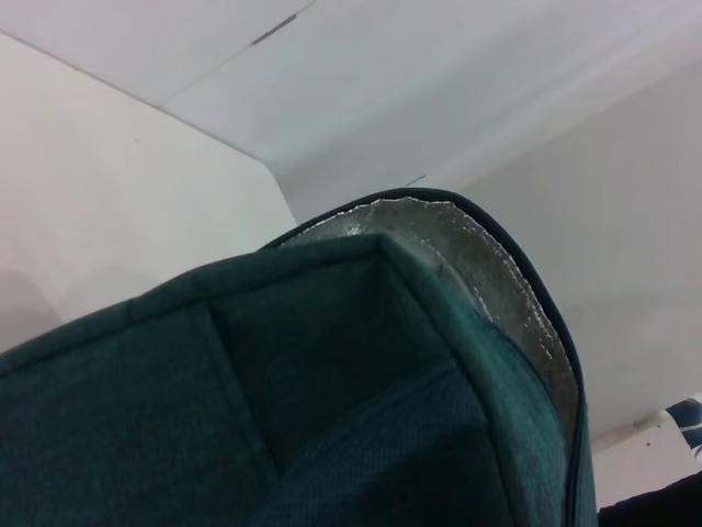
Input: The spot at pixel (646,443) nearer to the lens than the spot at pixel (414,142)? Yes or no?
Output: no
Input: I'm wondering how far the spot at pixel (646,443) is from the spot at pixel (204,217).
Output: 131.3 cm
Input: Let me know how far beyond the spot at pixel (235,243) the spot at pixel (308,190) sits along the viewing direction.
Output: 37.8 cm
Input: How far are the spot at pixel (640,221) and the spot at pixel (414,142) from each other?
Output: 62.5 cm
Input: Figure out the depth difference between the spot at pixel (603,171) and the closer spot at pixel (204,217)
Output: 78.7 cm
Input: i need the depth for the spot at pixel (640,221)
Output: 136.2 cm
